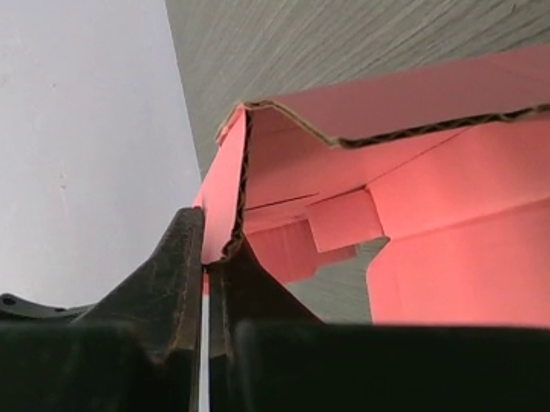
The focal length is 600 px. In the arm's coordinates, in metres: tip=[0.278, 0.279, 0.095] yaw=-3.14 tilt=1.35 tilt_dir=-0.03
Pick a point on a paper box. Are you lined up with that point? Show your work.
Paper box: pixel (483, 163)
Where the gripper would land, going straight down: (486, 178)
Error right in the picture ≈ -0.004 m
Error up in the picture ≈ 0.002 m
Picture right, in the arm's axes = (cos(yaw), sin(yaw)) = (cos(-3.14), sin(-3.14)) = (-1.000, -0.002)
Picture up, in the arm's axes = (-sin(yaw), cos(yaw)) = (0.002, -1.000)
Move = error right × picture right + error up × picture up = -0.004 × (-1.000, -0.002) + 0.002 × (0.002, -1.000) = (0.004, -0.002) m
Target = tip + move = (0.278, 0.279) + (0.004, -0.002) = (0.282, 0.277) m
Distance to move = √(0.004² + (-0.002)²) = 0.004 m
Lined up (within 0.02 m)? 0.004 < 0.02, so yes
